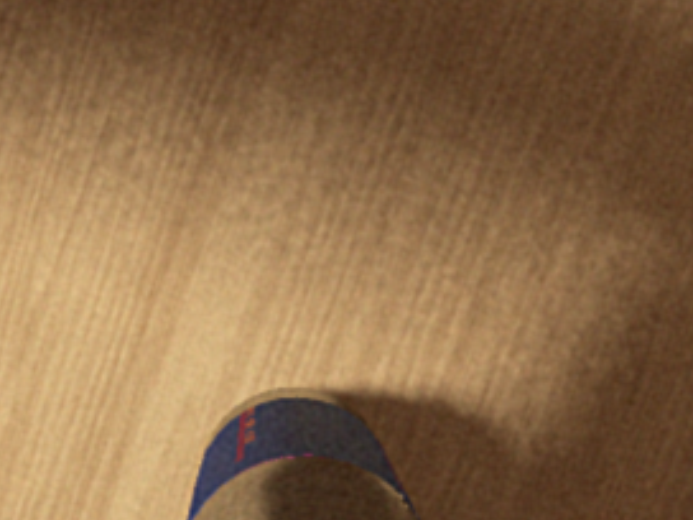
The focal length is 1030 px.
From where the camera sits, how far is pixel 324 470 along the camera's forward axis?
7.06 inches

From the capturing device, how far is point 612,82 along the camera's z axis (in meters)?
0.267

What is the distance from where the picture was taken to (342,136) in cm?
26.2

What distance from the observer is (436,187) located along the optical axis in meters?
0.264
